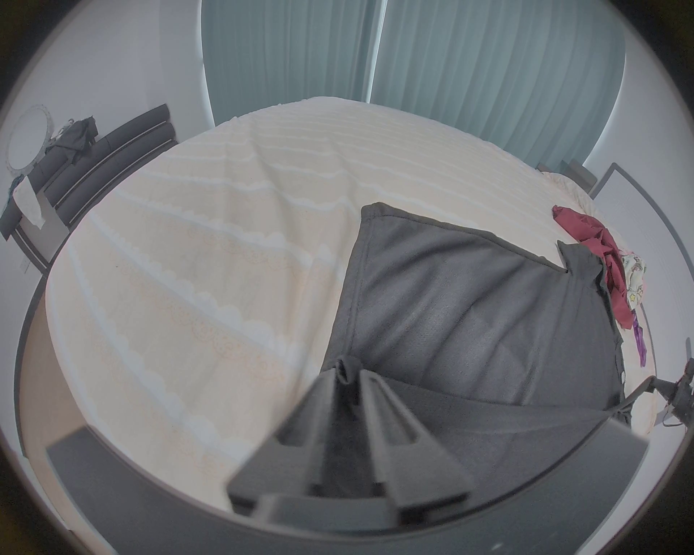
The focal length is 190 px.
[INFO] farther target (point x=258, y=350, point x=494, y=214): Point x=494, y=214
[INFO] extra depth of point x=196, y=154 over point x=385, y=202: 0.067 meters
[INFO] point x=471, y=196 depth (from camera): 0.281 meters
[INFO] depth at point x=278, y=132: 0.362 meters
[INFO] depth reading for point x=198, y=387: 0.095 meters
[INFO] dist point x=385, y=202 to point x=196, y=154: 0.412 meters
